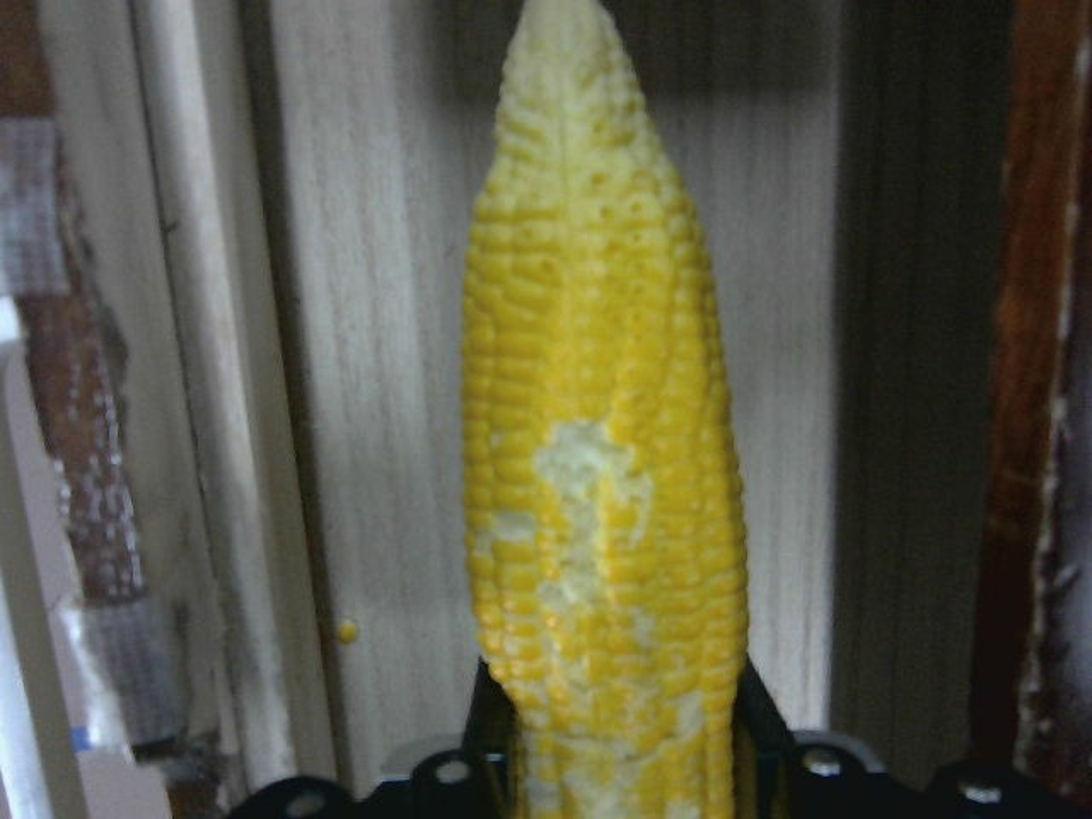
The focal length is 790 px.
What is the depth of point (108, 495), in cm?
11.1
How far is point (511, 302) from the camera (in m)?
0.116
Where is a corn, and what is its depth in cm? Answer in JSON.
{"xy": [604, 519], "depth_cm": 11.7}
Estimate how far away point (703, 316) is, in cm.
11.8
